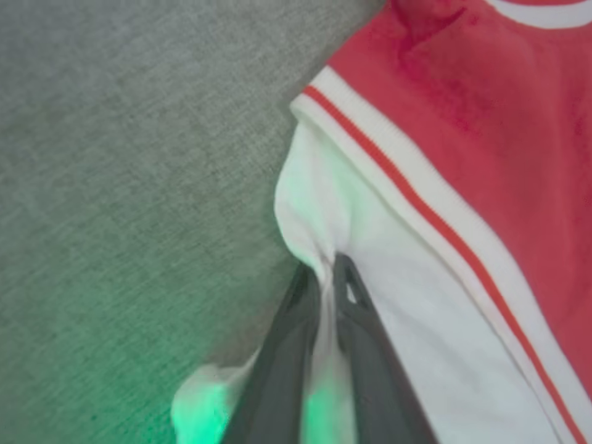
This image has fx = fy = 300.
(1) What's the camera's distance to point (90, 135)?
(A) 1.6 inches
(B) 0.8 inches
(C) 3.4 inches
(D) 0.4 inches
Solution: C
(2) How far from the camera would you say point (85, 291) is?
(A) 3.4 inches
(B) 5.9 inches
Solution: A
(3) Now find how far point (186, 157) is from point (85, 291).
(A) 0.8 inches
(B) 3.7 inches
(C) 1.8 inches
Solution: C
(4) I'd like the distance from the camera to point (135, 329).
(A) 12.8 inches
(B) 3.5 inches
(C) 6.7 inches
Solution: B
(5) Point (371, 15) is how far from the camera?
(A) 2.1 inches
(B) 1.1 inches
(C) 7.5 inches
(D) 3.9 inches
Solution: D
(6) Could you estimate how far point (5, 399) is from the camera?
(A) 1.2 inches
(B) 5.7 inches
(C) 3.4 inches
(D) 2.0 inches
Solution: C
(7) Can you tell how far point (185, 78) is from the camera?
(A) 3.5 inches
(B) 5.0 inches
(C) 7.1 inches
(D) 10.1 inches
Solution: A
